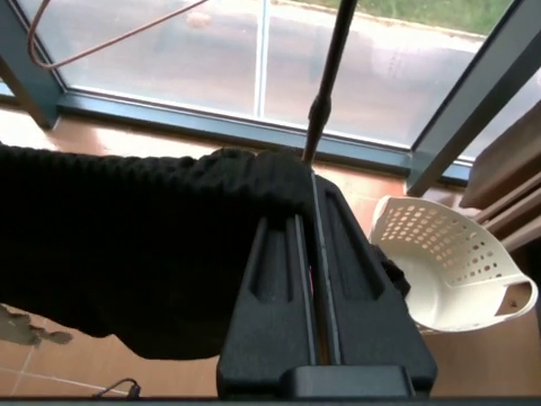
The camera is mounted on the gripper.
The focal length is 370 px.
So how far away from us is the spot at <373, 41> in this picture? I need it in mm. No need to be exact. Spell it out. one thousand one hundred seventeen millimetres
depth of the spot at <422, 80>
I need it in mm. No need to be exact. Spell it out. one thousand two hundred thirteen millimetres
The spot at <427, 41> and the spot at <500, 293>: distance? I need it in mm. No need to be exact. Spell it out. seven hundred seventy-two millimetres
